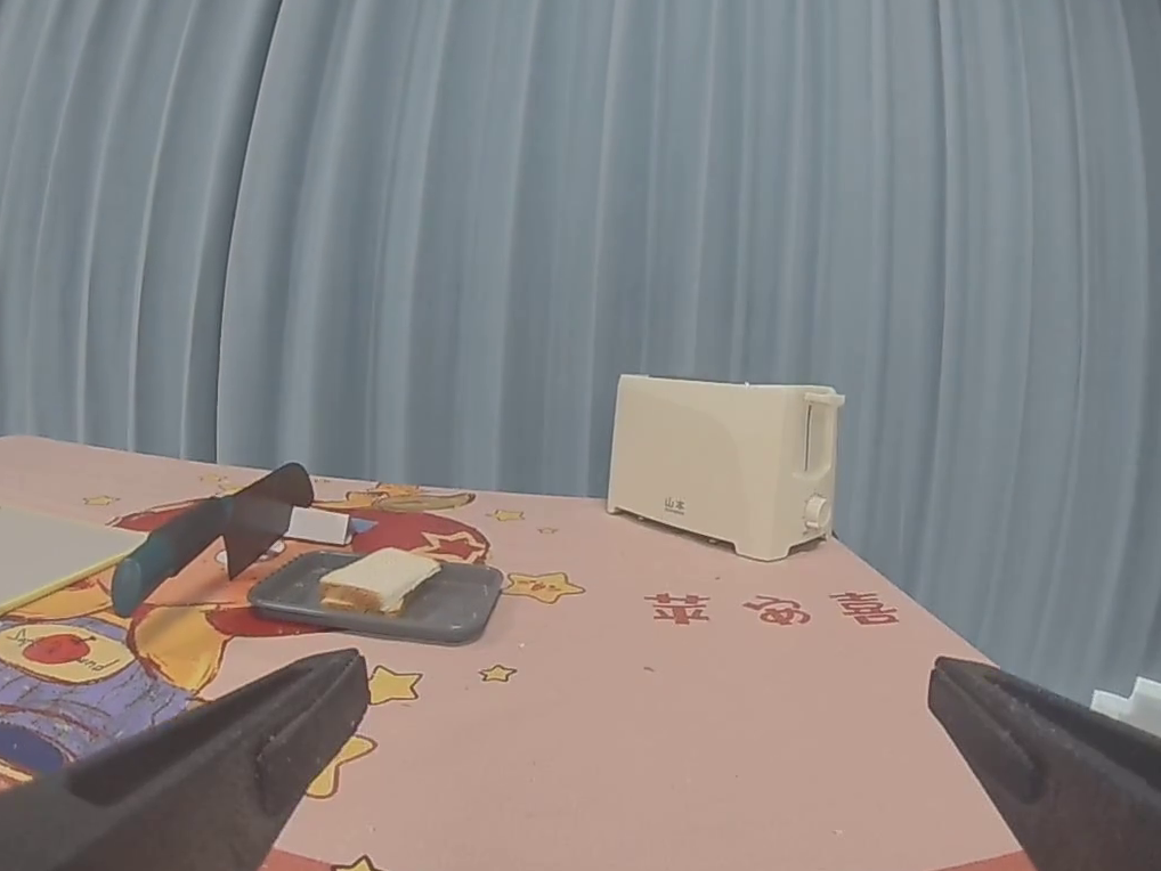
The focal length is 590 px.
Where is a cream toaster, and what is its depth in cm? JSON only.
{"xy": [725, 462], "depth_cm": 55.0}
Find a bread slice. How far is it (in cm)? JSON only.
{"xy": [375, 584], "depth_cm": 33.9}
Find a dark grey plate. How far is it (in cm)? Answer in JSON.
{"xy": [452, 608], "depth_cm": 34.9}
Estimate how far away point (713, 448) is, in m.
0.561
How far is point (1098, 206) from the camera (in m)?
1.256
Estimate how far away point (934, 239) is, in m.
1.249
